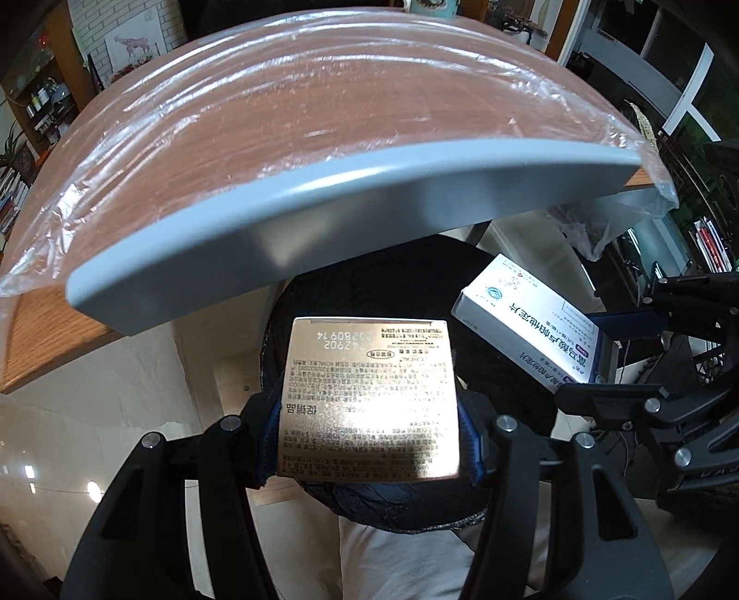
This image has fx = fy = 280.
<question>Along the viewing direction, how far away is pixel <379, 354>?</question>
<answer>3.7 in</answer>
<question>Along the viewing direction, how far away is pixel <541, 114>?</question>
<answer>5.0 in</answer>
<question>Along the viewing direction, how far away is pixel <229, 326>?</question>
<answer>17.9 in</answer>
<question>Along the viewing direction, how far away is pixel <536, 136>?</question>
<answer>4.5 in</answer>
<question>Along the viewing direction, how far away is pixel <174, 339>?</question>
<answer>16.7 in</answer>
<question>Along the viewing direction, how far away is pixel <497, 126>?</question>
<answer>4.5 in</answer>
